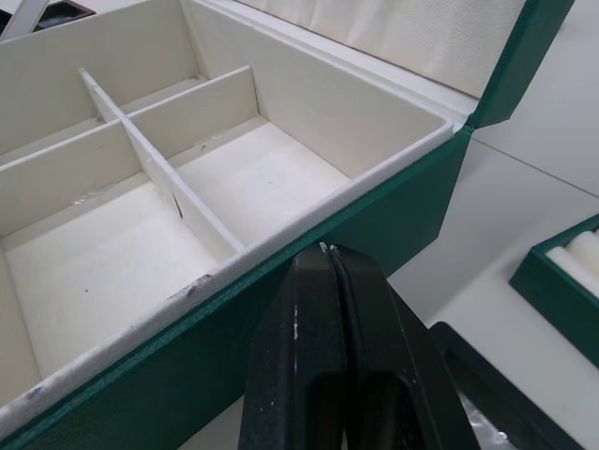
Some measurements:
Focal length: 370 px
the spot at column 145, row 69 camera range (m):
0.248
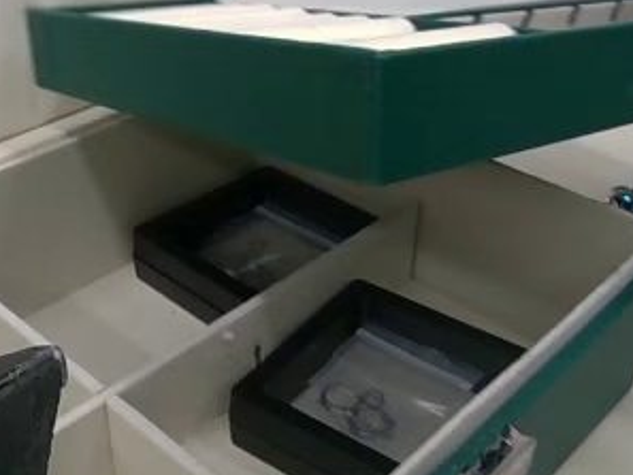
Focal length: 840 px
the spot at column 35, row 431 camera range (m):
0.089
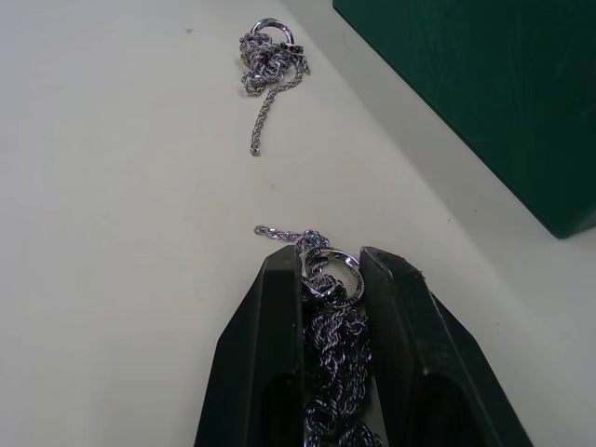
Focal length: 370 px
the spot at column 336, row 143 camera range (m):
0.138
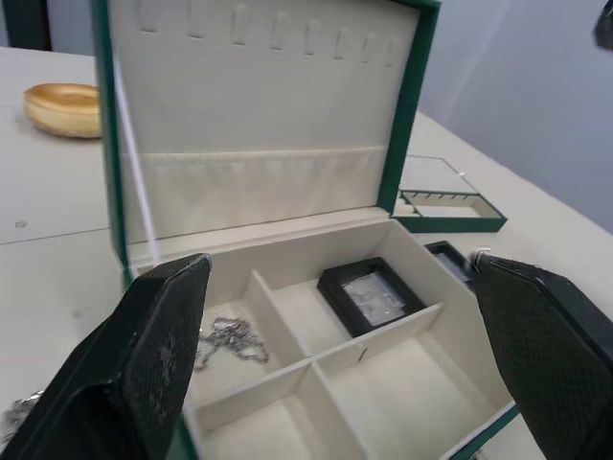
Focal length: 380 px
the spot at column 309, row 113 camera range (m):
0.263
